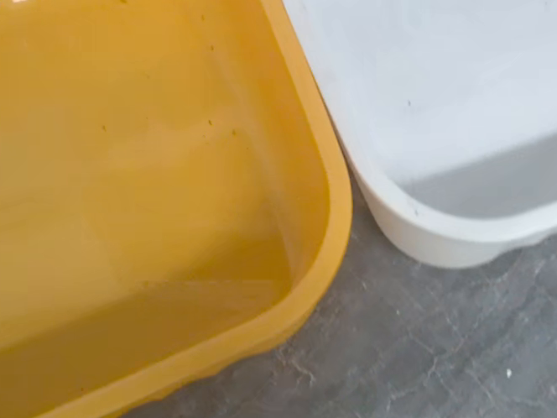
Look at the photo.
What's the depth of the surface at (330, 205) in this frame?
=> The scene depth at the surface at (330, 205) is 7.9 in.
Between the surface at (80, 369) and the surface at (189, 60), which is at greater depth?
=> For the surface at (80, 369) versus the surface at (189, 60), the deeper object is the surface at (189, 60).
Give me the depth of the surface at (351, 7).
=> The range from the camera to the surface at (351, 7) is 12.7 in.
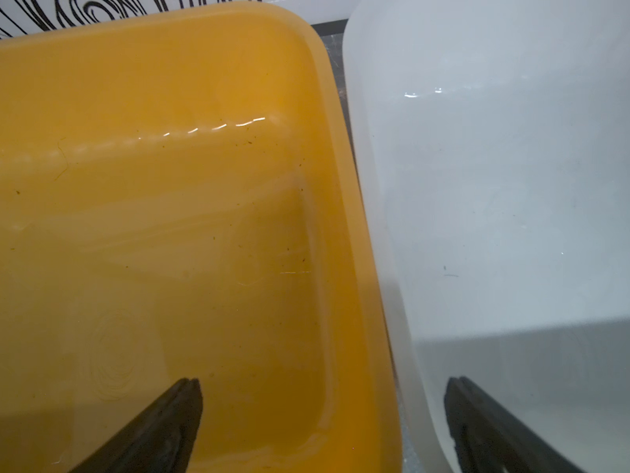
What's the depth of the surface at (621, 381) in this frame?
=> The scene depth at the surface at (621, 381) is 5.6 in.
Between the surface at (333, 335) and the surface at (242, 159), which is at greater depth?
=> For the surface at (333, 335) versus the surface at (242, 159), the deeper object is the surface at (242, 159).
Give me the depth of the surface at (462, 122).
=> The range from the camera to the surface at (462, 122) is 7.6 in.
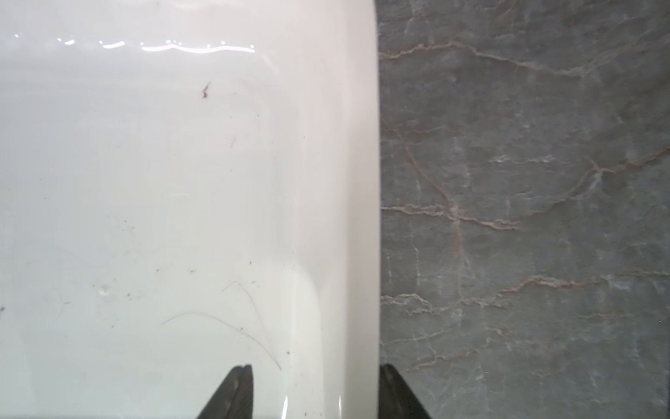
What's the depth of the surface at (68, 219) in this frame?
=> The scene depth at the surface at (68, 219) is 4.8 in.
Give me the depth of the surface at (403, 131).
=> The range from the camera to the surface at (403, 131) is 5.6 in.
